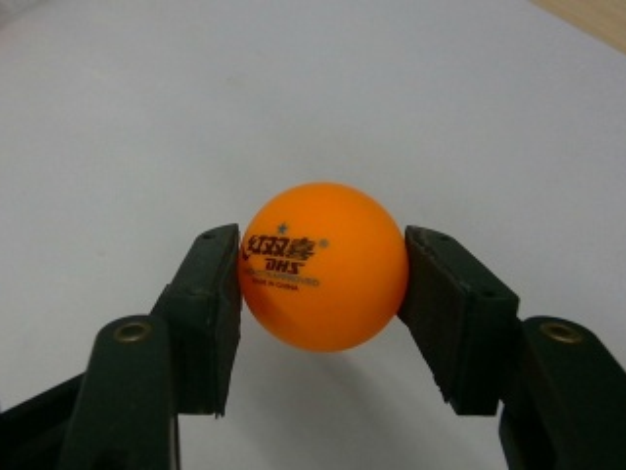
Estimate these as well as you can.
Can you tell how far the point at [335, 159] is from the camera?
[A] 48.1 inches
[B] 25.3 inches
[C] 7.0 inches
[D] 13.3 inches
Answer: C
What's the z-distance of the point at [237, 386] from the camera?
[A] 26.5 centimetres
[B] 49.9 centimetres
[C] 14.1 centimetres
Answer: C
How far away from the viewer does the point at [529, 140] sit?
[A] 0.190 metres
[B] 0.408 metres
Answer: A
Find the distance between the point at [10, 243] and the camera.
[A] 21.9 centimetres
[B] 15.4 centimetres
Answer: B
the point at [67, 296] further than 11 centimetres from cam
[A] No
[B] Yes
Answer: B
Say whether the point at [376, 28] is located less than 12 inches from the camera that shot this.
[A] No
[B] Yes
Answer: B
